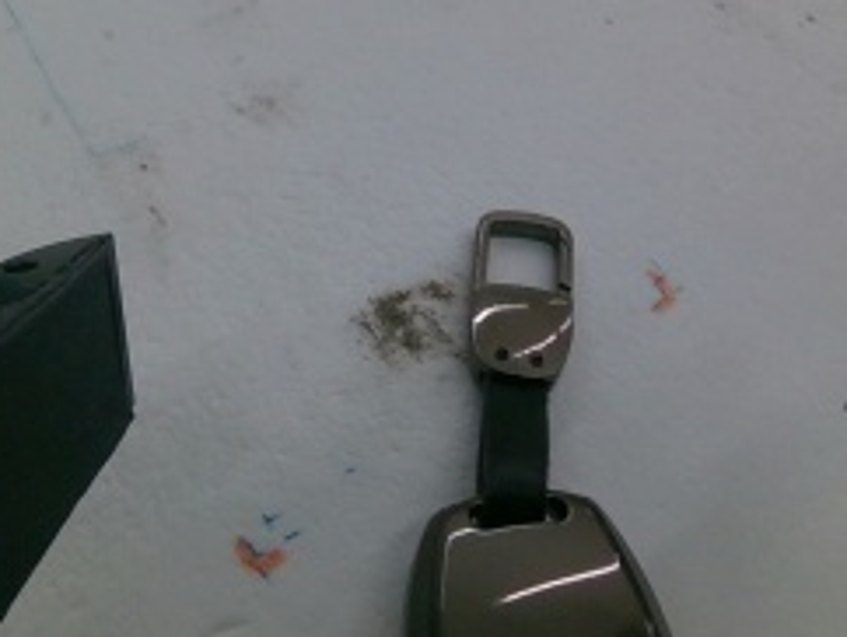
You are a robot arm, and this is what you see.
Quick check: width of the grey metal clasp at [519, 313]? 2.0 centimetres, roughly.
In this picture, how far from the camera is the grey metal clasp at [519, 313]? It's roughly 15.2 centimetres from the lens.
